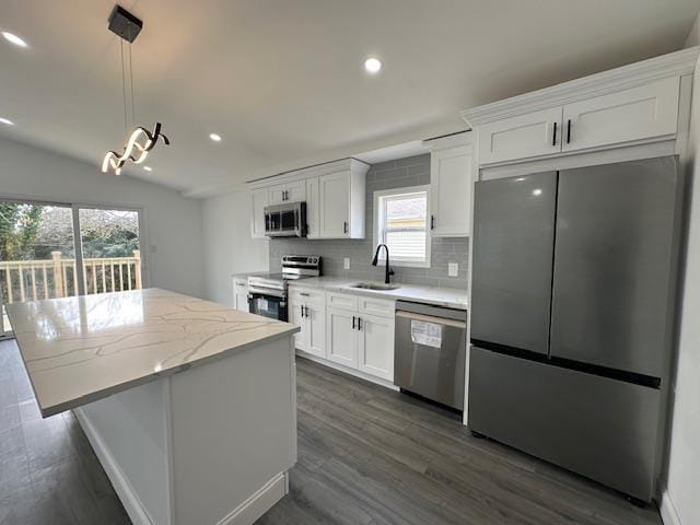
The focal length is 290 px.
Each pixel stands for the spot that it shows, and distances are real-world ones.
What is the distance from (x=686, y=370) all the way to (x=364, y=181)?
2.85 meters

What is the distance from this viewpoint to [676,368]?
1438mm

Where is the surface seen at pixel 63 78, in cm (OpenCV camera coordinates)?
(-260, -167, 266)

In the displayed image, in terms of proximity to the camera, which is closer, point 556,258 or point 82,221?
point 556,258

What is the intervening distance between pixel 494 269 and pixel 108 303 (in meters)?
2.74

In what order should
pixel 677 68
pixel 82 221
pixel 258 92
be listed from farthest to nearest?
1. pixel 82 221
2. pixel 258 92
3. pixel 677 68

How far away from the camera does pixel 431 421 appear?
7.36 ft

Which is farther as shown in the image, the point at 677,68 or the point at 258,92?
the point at 258,92

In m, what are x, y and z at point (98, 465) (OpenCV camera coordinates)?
(-1.55, 1.25, 1.80)

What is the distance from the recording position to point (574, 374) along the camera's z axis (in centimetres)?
165

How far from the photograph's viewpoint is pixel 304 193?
12.0 feet

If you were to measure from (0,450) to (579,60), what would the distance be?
4.41 meters

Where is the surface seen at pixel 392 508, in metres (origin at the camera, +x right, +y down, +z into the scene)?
(0.22, 1.27, 1.51)

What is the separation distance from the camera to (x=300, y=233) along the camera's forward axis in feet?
12.0

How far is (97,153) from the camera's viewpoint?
4324mm

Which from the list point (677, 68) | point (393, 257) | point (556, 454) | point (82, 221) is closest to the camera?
point (677, 68)

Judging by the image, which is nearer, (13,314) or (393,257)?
(13,314)

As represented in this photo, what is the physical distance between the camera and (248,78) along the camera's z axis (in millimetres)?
2352

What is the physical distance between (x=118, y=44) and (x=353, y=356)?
10.5 feet

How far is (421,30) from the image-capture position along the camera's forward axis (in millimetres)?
1690

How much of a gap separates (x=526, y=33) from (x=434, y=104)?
29.5 inches

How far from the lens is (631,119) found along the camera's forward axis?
152 centimetres

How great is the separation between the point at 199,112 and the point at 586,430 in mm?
3977
